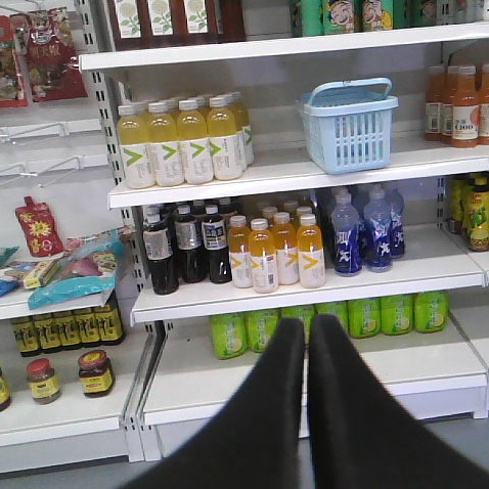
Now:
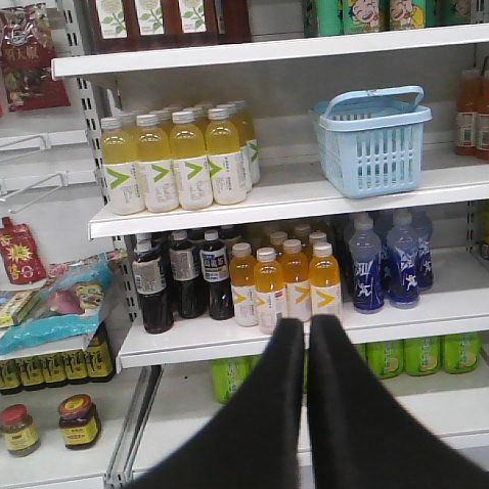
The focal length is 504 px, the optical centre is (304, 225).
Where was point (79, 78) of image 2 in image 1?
[95, 72]
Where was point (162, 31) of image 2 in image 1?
[170, 31]
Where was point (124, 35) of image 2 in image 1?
[138, 35]
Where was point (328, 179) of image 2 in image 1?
[313, 160]
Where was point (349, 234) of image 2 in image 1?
[331, 209]
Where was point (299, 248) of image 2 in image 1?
[287, 219]
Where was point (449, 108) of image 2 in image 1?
[419, 100]
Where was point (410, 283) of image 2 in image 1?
[384, 250]
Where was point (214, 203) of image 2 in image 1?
[214, 178]
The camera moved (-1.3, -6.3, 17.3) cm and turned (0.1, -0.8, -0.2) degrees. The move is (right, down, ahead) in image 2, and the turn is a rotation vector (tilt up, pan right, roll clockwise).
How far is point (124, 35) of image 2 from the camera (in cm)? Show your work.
Match in image 1: (138, 35)
Lens distortion: small
Without the rotation = (138, 35) rotated by (-0.1, 0.8, 0.2) degrees = (147, 36)
Shift in x = 147 - 124 = 23 px
Pixels from centre = 147 - 304 = -157 px
Depth = (focal length × move right - pixels from centre × move ahead) / shift = (504 × (-1.3) - (-157) × 17.3) / 23 = (-655.2 - (-2716.1)) / 23 = 2060.9 / 23 = 89.6 cm
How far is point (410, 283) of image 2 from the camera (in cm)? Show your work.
Match in image 1: (384, 250)
Lens distortion: small
Without the rotation = (384, 250) rotated by (-0.1, 0.8, 0.2) degrees = (391, 251)
Shift in y = 251 - 283 = -32 px
Pixels from centre = 251 - 225 = 26 px
Depth = (focal length × move down - pixels from centre × move ahead) / shift = (504 × (-6.3) - 26 × 17.3) / (-32) = (-3175.2 - 449.8) / (-32) = -3625 / (-32) = 113.3 cm
